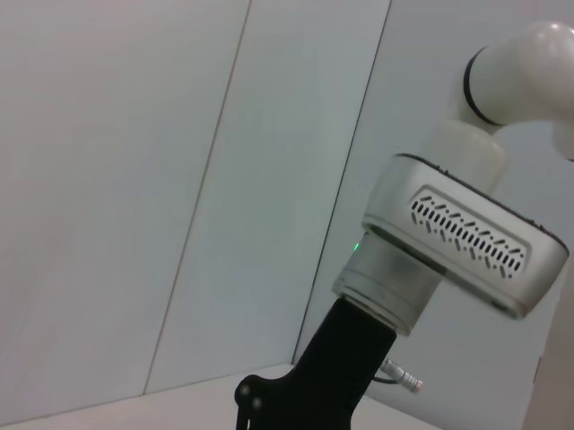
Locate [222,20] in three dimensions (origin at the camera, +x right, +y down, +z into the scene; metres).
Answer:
(-0.066, -0.227, 0.630)

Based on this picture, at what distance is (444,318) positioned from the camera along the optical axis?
2.988 feet

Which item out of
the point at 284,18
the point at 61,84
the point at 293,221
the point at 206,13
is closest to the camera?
the point at 61,84

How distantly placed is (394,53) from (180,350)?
659mm

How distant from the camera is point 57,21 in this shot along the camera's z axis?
1.481 feet

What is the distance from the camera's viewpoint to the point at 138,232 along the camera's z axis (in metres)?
0.586

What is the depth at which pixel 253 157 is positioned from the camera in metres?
0.749

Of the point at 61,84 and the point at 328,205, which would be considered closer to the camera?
the point at 61,84

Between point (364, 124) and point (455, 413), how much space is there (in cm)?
52.4

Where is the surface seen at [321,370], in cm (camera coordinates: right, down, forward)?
(2.7, 10.4, 37.0)

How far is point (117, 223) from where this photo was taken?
1.832ft

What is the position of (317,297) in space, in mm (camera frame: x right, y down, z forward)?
(69, 150, 1018)

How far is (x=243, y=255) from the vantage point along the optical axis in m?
0.784

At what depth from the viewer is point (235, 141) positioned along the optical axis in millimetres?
704

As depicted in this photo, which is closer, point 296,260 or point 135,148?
point 135,148

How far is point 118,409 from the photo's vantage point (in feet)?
1.995

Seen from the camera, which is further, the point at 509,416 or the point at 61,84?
the point at 509,416

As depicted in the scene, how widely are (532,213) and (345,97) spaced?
36.2 centimetres

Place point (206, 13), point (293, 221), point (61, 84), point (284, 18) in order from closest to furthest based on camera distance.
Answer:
point (61, 84)
point (206, 13)
point (284, 18)
point (293, 221)

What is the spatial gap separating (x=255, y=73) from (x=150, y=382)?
1.340 feet

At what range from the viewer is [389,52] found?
101.6cm

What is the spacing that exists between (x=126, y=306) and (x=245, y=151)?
0.257 m

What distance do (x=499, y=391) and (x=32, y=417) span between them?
0.670 meters
